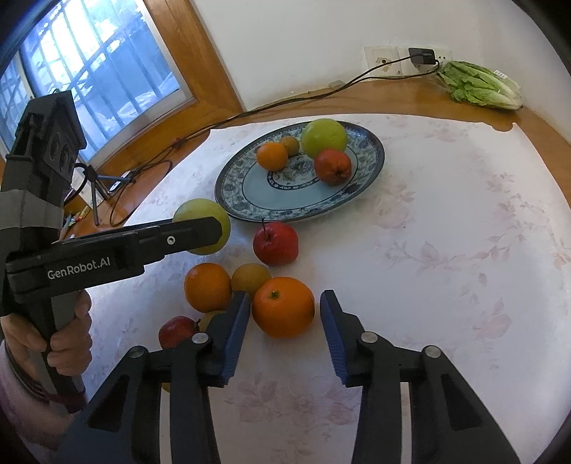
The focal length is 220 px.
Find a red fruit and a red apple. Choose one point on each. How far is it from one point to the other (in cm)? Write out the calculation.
Red fruit: at (276, 243), depth ~ 13.9 cm
Red apple: at (181, 327), depth ~ 12.4 cm
Offset in the image plane ~ 8.3 cm
Depth offset = 13.9 - 12.4 = 1.5 cm
Total distance = sqrt(offset in the image plane**2 + depth offset**2) = sqrt(8.3**2 + 1.5**2) = 8.4 cm
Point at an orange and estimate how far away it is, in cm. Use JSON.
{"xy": [284, 303], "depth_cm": 10.8}
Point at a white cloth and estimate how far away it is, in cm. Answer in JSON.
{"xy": [453, 253], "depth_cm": 11.9}
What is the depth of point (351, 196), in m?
0.155
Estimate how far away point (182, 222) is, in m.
0.124
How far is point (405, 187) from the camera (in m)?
0.167
